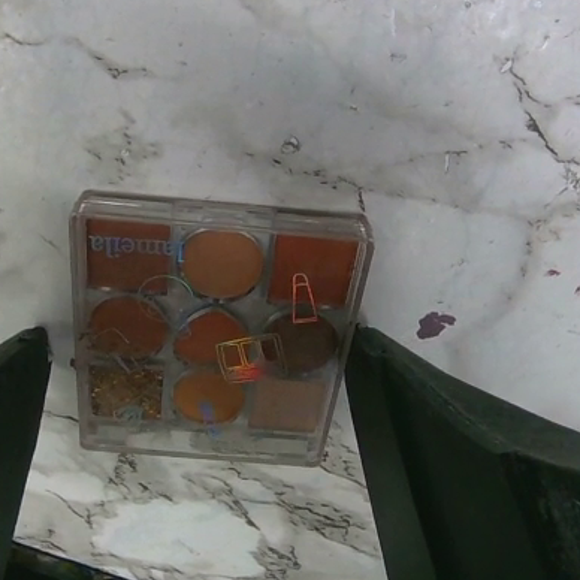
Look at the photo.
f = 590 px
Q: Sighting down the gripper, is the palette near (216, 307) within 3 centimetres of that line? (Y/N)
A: Y
